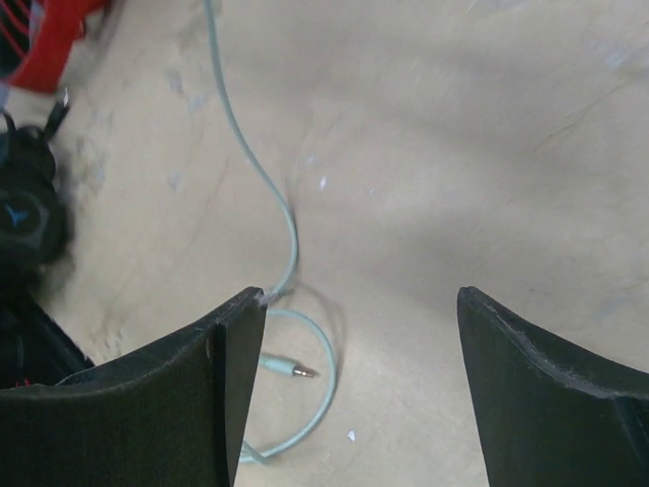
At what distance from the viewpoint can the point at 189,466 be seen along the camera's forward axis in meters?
0.089

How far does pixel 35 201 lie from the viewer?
0.431m

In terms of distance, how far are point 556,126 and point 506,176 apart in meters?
0.037

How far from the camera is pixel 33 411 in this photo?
0.162ft

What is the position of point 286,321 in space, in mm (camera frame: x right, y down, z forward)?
(-25, 53, 306)

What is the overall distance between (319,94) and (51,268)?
0.337 meters

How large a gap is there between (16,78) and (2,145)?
76 millimetres

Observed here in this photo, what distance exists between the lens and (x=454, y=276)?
248 mm

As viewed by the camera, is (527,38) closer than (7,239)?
Yes

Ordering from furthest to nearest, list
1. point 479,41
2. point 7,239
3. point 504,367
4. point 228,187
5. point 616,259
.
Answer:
1. point 7,239
2. point 228,187
3. point 479,41
4. point 616,259
5. point 504,367

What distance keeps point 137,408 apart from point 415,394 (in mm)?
208

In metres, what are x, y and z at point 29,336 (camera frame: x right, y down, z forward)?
(-0.286, 0.091, 0.452)

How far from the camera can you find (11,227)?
0.408 metres

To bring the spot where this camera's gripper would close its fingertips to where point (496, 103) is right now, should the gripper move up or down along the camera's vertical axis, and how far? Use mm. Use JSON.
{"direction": "up", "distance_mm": 99}

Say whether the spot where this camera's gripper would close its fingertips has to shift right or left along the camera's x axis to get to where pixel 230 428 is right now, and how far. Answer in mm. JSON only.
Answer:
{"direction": "left", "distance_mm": 36}

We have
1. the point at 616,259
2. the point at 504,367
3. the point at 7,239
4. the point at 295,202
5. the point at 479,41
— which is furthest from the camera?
the point at 7,239

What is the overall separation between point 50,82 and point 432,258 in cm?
45.0

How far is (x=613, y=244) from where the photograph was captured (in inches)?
8.15

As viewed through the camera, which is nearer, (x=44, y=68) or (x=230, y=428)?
(x=230, y=428)

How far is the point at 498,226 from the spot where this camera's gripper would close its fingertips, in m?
0.126

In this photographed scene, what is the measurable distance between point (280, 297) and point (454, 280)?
12.4cm

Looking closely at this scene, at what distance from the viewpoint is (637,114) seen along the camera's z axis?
209 millimetres

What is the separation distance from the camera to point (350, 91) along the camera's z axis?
0.305m

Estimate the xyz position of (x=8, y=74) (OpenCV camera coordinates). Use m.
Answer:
(-0.332, -0.178, 0.496)

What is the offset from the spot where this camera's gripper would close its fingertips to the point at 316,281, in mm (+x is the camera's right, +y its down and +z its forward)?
(-17, 8, 148)

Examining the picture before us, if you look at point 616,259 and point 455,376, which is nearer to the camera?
point 616,259

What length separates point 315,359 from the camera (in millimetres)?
289
